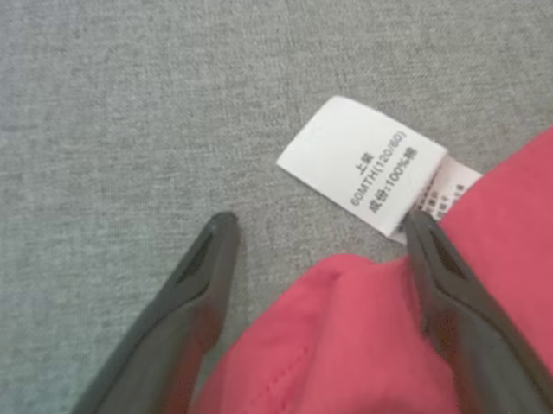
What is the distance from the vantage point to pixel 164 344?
7.1cm

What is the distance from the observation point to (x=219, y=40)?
4.65 inches

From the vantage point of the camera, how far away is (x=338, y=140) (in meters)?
0.105

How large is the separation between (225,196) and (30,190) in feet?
0.146

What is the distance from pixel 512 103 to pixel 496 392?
8.3 cm

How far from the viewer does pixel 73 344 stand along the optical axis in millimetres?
91

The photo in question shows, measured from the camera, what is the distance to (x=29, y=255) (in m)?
0.097

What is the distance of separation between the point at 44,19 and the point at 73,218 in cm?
6.2

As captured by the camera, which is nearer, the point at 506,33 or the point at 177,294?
the point at 177,294

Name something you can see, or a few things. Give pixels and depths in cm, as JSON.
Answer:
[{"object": "white printed care label", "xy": [365, 162], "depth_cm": 10.2}]

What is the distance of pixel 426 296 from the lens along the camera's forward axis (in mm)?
78

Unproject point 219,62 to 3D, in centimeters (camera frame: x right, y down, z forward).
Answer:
(-1.5, -3.9, 11.5)

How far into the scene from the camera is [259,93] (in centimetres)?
11.1

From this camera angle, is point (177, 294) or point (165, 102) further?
point (165, 102)

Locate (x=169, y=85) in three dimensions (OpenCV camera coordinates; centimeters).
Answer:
(-2.8, -3.2, 11.3)

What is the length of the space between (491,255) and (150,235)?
0.249 ft

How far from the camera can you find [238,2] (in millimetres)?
123
